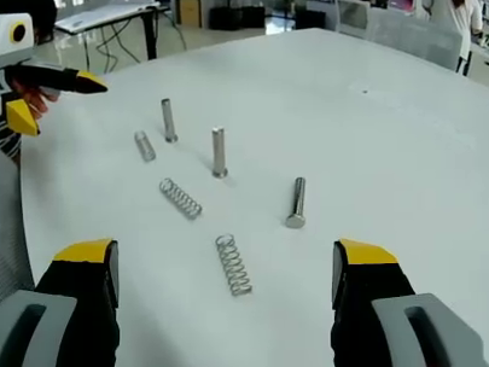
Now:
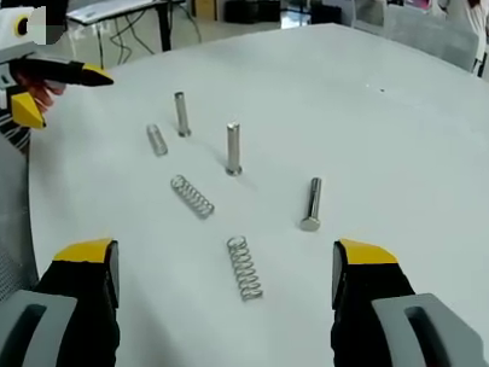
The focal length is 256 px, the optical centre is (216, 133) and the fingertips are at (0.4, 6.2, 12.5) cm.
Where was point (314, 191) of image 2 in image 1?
[299, 190]
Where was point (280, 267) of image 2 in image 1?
[268, 265]
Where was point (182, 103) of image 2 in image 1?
[169, 109]
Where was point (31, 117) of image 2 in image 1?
[26, 124]
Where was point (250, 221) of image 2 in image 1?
[237, 220]
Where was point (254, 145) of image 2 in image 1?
[239, 149]
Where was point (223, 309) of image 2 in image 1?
[215, 307]
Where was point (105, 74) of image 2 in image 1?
[99, 81]
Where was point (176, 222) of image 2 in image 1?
[166, 225]
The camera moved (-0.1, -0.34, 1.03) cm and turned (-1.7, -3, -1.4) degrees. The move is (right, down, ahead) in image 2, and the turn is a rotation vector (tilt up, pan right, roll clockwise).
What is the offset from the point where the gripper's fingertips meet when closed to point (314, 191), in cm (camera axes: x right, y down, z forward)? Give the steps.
In image 1: (299, 190)
Lens distortion: small
With the camera's turn undone = (299, 190) rotated by (1.7, 3, 1.4) degrees = (312, 185)
Parallax in y = 185 - 191 = -6 px, too small to triangulate
Depth ≈ 22.6 cm
Right of the camera ≈ 9.3 cm
Down from the camera ≈ 5.5 cm
Offset = (right, down, depth) - fingertips = (9.3, 5.5, 22.6) - (0.4, 6.2, 12.5) = (8.9, -0.7, 10.1) cm
Is that point where the fingertips would close? no
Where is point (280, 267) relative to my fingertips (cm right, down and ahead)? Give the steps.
In image 1: (268, 265)
Lens distortion: too large to triangulate
Depth ≈ 17.4 cm
Right of the camera ≈ 5.0 cm
Down from the camera ≈ 10.3 cm
Offset = (right, down, depth) - fingertips = (5.0, 10.3, 17.4) - (0.4, 6.2, 12.5) = (4.6, 4.1, 4.9) cm
Is that point where the fingertips would close? no
